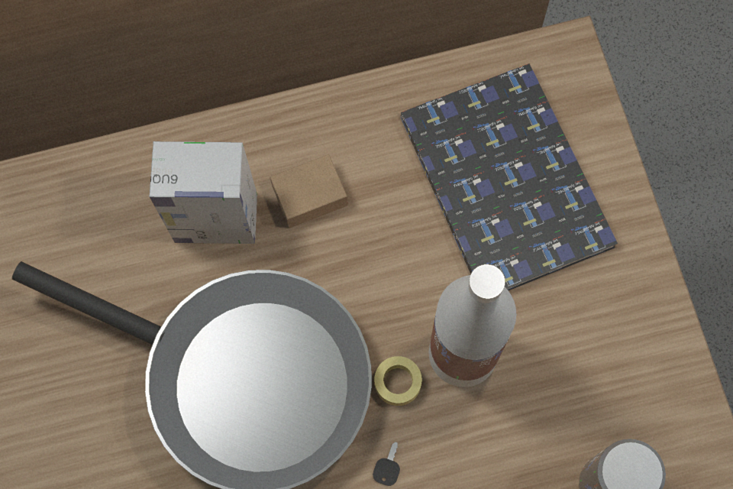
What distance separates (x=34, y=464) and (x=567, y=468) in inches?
22.56

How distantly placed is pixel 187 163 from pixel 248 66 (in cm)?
40.4

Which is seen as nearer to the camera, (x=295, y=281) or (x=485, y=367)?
(x=485, y=367)

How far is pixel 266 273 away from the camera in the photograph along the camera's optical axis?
130.6 cm

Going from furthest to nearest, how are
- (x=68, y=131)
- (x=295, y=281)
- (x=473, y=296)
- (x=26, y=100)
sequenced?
(x=68, y=131) → (x=26, y=100) → (x=295, y=281) → (x=473, y=296)

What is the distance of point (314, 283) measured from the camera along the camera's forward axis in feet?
4.420

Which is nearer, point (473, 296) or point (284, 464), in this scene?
point (473, 296)

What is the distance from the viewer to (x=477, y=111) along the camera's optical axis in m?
1.388

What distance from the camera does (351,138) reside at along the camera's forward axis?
1.398 metres

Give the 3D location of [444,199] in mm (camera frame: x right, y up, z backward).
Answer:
(89, 51, -1357)

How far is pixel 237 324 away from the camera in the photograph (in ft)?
4.363

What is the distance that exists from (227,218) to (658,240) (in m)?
0.487

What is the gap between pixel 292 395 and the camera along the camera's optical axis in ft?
4.286

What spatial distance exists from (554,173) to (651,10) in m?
1.253

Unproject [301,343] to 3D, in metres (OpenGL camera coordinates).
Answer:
(-0.071, -0.109, -1.323)

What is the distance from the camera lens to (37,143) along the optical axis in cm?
164.2

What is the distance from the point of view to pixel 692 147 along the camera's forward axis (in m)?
2.399

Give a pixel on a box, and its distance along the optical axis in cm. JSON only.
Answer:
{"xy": [204, 192], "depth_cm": 121.0}
